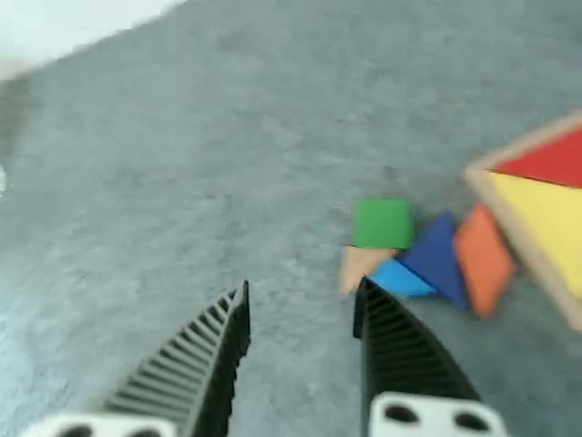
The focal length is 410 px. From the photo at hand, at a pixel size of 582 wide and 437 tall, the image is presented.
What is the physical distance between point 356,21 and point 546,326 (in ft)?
0.80

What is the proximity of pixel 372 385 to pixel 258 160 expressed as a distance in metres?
0.24

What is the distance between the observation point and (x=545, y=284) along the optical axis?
0.23m

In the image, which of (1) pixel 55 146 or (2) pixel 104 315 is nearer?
(2) pixel 104 315

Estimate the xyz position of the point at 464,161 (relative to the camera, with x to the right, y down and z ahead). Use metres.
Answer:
(0.111, -0.038, 0.263)

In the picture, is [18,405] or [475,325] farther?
[18,405]

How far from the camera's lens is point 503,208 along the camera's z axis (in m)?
0.25

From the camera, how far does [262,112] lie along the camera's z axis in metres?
0.32

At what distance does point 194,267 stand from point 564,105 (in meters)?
0.27

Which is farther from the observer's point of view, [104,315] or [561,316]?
[104,315]

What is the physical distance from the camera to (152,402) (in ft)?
0.26

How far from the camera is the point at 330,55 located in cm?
31.4

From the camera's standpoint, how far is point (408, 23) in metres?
0.30

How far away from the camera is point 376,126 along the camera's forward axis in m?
0.29

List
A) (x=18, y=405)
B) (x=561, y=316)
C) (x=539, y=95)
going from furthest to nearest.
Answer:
(x=18, y=405) → (x=539, y=95) → (x=561, y=316)

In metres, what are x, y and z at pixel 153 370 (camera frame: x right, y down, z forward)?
(-0.029, 0.032, 0.088)

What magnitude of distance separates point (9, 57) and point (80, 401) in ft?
1.14

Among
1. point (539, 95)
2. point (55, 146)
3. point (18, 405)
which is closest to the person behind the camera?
point (539, 95)

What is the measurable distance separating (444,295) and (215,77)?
24.5cm

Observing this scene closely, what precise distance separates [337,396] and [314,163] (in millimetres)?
157

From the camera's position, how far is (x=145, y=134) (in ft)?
1.16

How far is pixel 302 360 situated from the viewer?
262 mm

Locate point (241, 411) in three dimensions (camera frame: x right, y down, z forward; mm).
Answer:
(-31, 122, 265)
